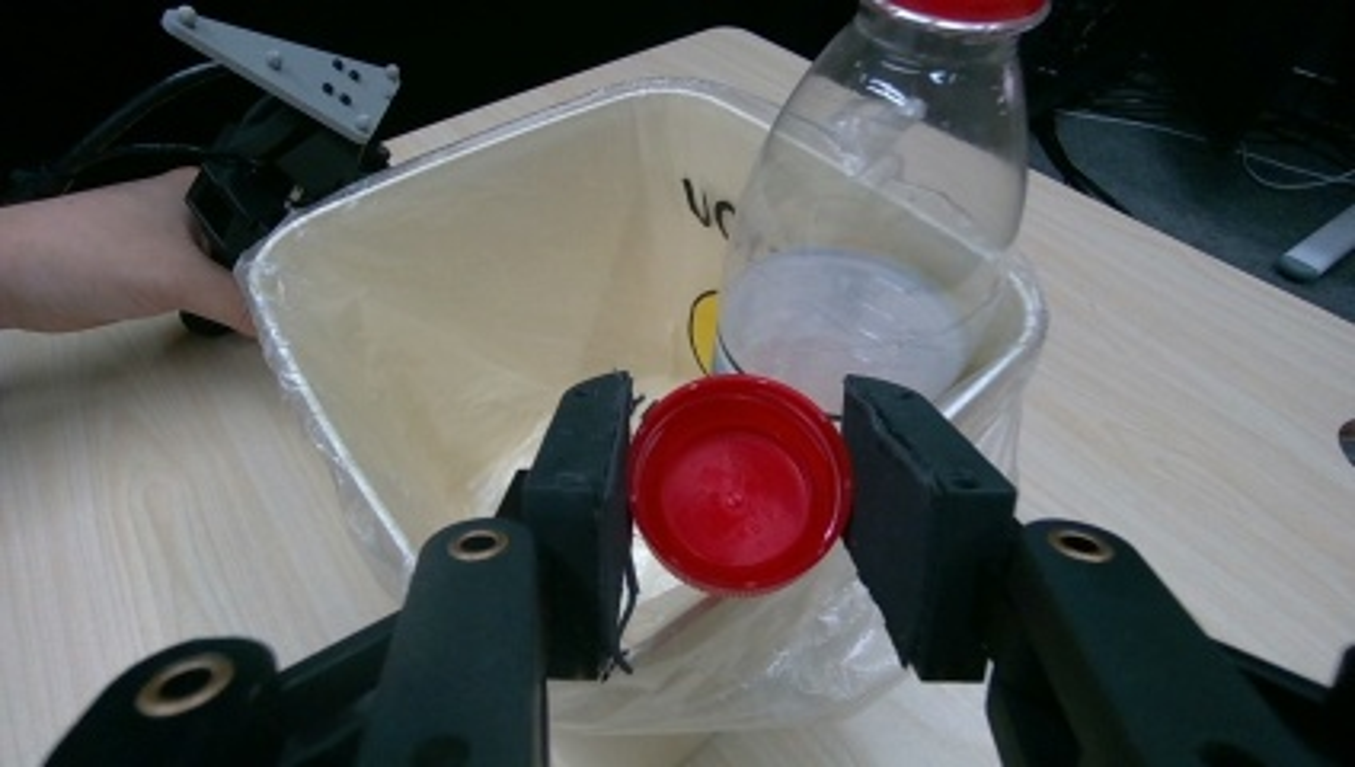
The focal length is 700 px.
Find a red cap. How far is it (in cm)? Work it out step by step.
Location: (739, 471)
Endpoints: (741, 375), (741, 592)
Apparent size = 592 - 375 = 217 px
True size ≈ 2.9 cm
Depth = focal length × true size / apparent size = 700 × 2.9 / 217 = 9.4 cm
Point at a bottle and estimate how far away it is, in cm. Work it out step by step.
Location: (883, 199)
Endpoints: (754, 170), (1017, 223)
Apparent size = √((1017 - 754)² + (223 - 170)²) = 268 px
True size ≈ 5.5 cm
Depth = focal length × true size / apparent size = 700 × 5.5 / 268 = 14.4 cm
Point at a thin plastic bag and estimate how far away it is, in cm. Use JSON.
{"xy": [496, 276], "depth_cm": 24.6}
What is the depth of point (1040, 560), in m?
0.07
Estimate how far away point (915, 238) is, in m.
0.14
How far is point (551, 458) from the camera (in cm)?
7.8
